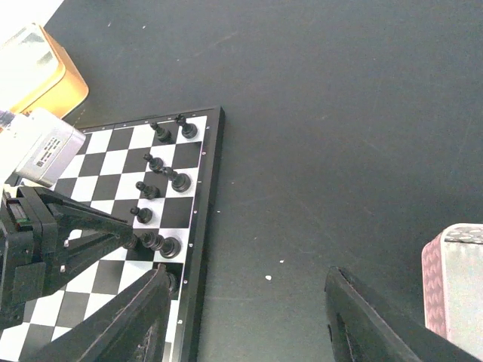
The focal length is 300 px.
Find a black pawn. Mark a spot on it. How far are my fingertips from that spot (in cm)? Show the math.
Where the fingertips would meet: pixel (247, 284), depth ≈ 9.6 cm
Black pawn: pixel (190, 131), depth ≈ 31.4 cm
Ahead = object depth − fingertip depth = 31.4 − 9.6 = 21.8 cm
Right of the fingertips ≈ -5.4 cm
Down from the fingertips ≈ -8.7 cm
Straight-line distance = √(ahead² + right² + down²) = √(21.8² + (-5.4)² + (-8.7)²) = 24.1 cm
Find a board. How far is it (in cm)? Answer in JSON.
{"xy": [101, 176], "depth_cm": 33.6}
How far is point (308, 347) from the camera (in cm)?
21.9
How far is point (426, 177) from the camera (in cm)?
24.2
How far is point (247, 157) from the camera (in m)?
0.305
